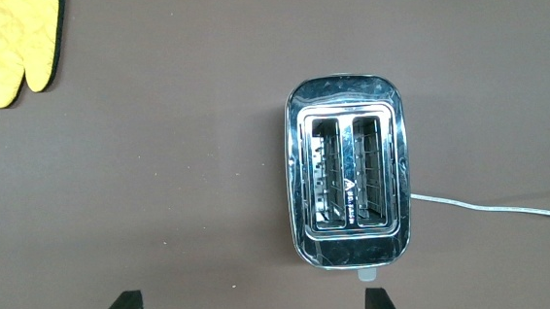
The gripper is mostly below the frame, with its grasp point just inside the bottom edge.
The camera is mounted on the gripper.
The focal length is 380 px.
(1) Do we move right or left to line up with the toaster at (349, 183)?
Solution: To center on the toaster at (349, 183), the arm must translate right.
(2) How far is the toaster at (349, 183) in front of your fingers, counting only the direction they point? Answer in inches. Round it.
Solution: Along the tool axis, the toaster at (349, 183) sits beyond the tool tip by 12 in.
